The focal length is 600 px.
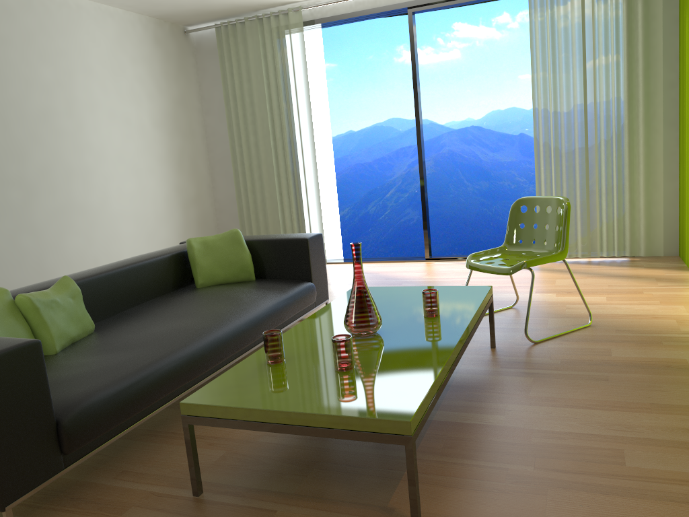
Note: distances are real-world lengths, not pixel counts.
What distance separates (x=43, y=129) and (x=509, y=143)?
879 centimetres

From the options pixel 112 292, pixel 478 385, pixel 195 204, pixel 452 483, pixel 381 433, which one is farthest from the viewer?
pixel 195 204

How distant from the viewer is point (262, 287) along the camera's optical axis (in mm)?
3652

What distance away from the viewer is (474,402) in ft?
8.58

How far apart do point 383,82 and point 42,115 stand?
318 inches

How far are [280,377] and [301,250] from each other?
1783 millimetres

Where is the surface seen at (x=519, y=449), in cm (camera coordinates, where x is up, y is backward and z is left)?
(-70, -218, -64)

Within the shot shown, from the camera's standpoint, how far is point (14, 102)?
14.6 ft

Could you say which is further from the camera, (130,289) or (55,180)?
(55,180)

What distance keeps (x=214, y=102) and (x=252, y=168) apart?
87 cm

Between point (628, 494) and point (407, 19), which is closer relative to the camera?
point (628, 494)

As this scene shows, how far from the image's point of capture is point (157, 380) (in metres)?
2.42

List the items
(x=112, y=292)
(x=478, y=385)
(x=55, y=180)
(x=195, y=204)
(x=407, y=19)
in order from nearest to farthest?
(x=478, y=385) → (x=112, y=292) → (x=55, y=180) → (x=195, y=204) → (x=407, y=19)

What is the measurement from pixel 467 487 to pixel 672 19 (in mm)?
4552

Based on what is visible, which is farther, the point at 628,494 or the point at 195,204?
the point at 195,204

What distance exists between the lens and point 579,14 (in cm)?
497

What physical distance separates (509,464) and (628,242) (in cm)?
372

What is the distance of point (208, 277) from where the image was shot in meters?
3.79

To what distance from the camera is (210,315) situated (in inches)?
122

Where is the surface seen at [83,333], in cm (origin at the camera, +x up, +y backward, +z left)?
(-36, -287, 125)

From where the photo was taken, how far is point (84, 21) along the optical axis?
5.08 meters

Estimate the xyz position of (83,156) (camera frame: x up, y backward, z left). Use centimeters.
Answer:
(86, -503, 221)

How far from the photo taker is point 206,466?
2.28 m
